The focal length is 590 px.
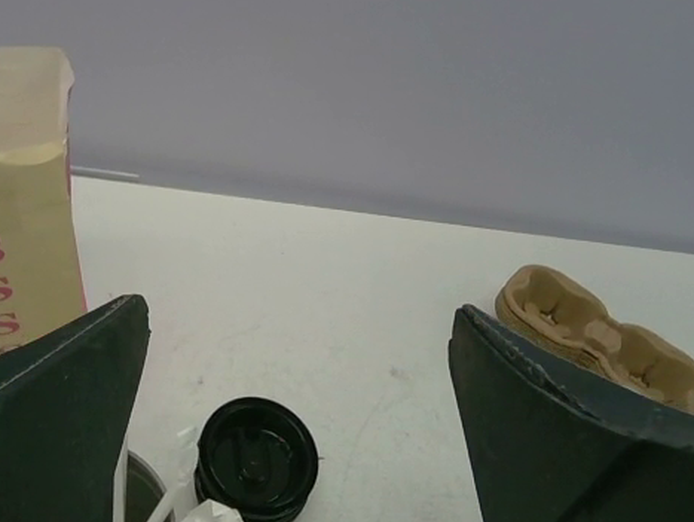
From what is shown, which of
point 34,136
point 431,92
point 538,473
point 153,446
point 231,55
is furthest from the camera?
point 431,92

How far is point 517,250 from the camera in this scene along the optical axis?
0.789 metres

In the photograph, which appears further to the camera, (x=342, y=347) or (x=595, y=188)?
(x=595, y=188)

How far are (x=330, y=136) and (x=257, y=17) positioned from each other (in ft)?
0.563

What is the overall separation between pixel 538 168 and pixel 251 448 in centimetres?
55.1

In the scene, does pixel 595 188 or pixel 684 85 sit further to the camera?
pixel 595 188

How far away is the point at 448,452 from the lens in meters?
0.533

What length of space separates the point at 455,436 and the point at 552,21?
0.455 meters

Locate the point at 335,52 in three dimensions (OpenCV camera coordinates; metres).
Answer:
(-0.014, -0.233, 0.649)

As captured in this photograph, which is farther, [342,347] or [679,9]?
[679,9]

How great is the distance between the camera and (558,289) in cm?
65.5

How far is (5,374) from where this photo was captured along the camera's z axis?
3.55 inches

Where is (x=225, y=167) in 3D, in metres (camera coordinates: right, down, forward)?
(-0.157, -0.120, 0.743)

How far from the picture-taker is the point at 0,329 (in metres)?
0.359

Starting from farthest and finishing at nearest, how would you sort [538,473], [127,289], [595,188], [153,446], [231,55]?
[595,188] > [231,55] > [127,289] > [153,446] > [538,473]

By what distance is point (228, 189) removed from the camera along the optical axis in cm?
76.9

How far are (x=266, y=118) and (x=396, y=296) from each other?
26.3cm

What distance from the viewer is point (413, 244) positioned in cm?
74.3

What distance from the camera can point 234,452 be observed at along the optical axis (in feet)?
1.413

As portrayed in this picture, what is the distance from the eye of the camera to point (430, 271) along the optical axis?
28.06 inches

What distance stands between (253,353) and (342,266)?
169 millimetres

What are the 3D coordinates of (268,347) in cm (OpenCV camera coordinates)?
(-7.7, 8.4, 56.8)

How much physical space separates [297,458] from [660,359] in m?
0.398
